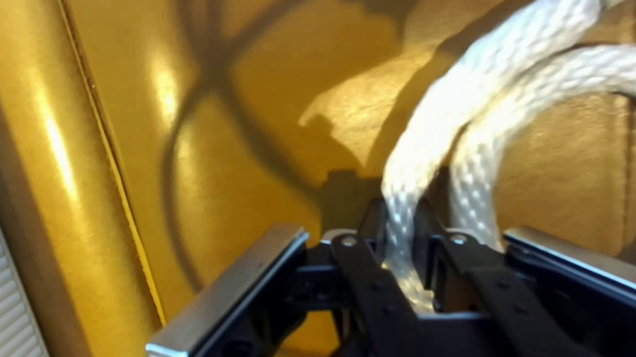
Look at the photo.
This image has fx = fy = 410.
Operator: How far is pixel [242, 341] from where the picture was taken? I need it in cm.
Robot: 9.0 centimetres
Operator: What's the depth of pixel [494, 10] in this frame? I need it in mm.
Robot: 149 millimetres
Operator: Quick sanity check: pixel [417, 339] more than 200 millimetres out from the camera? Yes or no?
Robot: No
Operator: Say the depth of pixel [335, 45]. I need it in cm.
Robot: 16.1 centimetres
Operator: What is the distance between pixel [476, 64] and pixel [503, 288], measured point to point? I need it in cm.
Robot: 8.0 centimetres
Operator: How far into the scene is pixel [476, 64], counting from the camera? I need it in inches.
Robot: 5.5 inches
